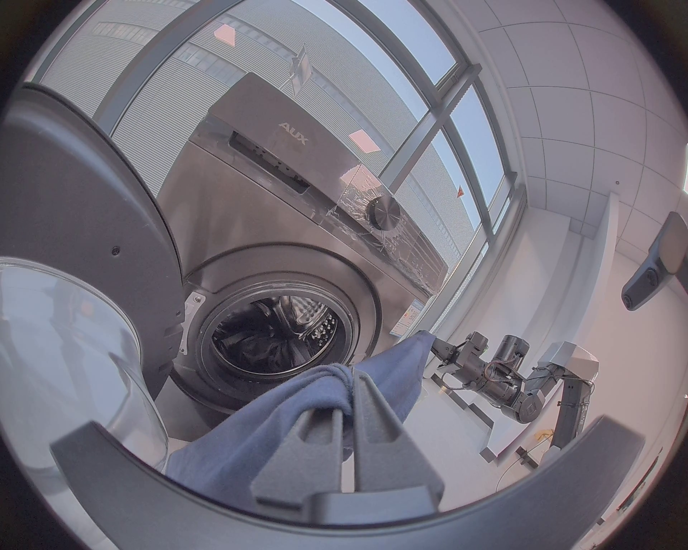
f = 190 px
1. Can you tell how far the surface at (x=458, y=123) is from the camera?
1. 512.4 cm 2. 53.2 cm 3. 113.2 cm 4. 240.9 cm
3. 113.2 cm
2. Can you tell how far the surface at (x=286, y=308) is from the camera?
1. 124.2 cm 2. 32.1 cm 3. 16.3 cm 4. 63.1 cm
4. 63.1 cm
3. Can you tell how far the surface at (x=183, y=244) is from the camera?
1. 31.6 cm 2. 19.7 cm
2. 19.7 cm
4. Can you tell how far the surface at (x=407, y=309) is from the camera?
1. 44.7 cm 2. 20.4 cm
1. 44.7 cm
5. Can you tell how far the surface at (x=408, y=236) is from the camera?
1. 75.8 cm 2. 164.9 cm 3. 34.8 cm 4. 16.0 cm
3. 34.8 cm
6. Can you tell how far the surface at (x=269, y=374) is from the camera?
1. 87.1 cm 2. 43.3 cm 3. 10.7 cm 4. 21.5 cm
2. 43.3 cm
